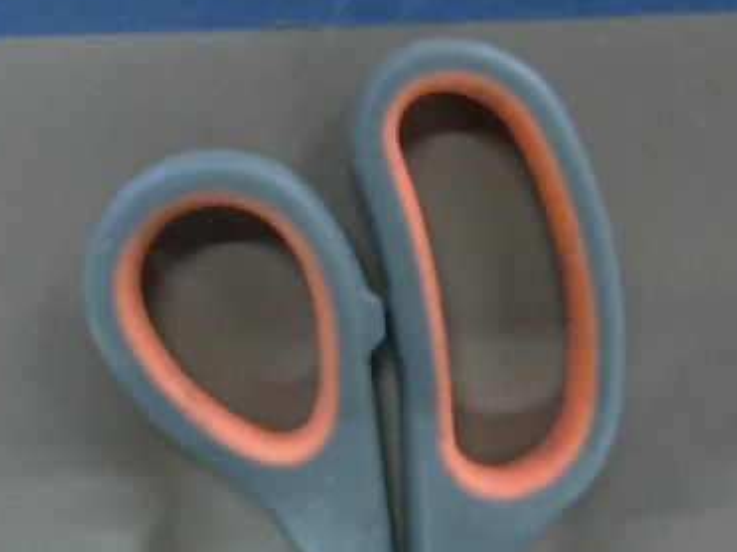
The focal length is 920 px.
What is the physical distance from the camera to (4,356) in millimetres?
144

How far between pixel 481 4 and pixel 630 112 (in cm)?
2.9

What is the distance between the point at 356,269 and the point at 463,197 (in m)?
0.021

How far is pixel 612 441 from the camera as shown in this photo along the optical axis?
0.488ft

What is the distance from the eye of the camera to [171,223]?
0.467 ft

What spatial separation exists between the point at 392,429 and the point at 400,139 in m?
0.046

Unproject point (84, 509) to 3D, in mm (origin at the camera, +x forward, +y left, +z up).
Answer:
(148, 47, -38)

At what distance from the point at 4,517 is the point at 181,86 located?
0.076 m

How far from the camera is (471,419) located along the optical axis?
5.93 inches

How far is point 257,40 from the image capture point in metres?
0.141

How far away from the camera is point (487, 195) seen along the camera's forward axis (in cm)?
14.6

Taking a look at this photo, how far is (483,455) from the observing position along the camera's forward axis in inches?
5.96

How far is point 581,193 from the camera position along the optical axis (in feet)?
0.478

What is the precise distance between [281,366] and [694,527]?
74 millimetres

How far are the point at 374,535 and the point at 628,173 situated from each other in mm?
69

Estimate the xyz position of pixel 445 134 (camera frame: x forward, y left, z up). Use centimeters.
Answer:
(14.4, -1.2, 2.2)

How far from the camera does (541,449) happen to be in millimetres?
148

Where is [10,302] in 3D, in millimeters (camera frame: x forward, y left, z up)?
(143, 57, -4)
